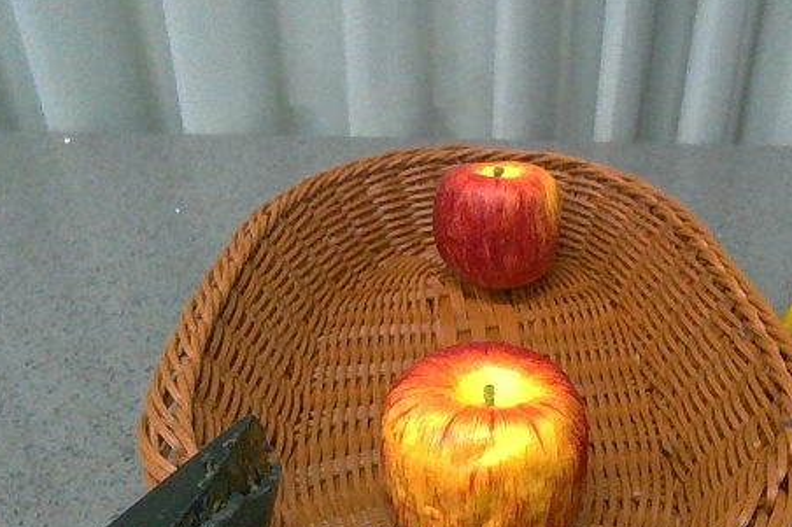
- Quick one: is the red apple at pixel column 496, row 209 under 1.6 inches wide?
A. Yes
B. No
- B
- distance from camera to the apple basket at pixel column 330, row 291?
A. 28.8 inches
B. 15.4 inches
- B
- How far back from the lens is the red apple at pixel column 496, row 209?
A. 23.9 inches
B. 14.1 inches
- B
